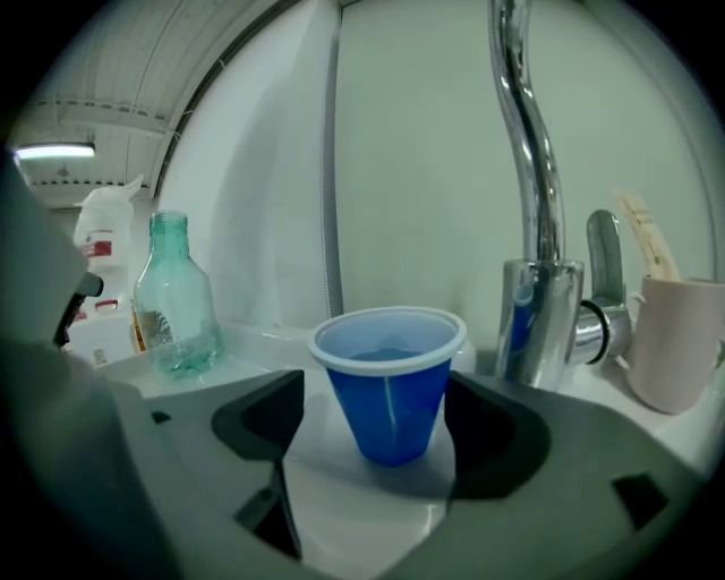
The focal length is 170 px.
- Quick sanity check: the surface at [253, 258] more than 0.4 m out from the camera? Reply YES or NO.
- NO
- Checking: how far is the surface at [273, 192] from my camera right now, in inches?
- Roughly 8.2 in from the viewpoint.
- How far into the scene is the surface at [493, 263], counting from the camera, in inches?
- I'd estimate 8.8 in.
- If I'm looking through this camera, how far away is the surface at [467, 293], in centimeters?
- Approximately 24.4 cm.
